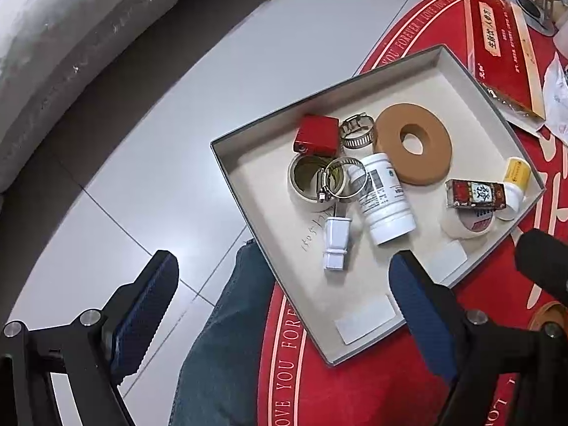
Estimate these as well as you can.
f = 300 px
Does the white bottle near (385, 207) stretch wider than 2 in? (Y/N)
N
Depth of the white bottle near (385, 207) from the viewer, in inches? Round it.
Estimated at 9 in.
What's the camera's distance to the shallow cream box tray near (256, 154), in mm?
Roughly 284 mm.
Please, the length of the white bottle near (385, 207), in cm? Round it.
Somewhere around 7 cm.
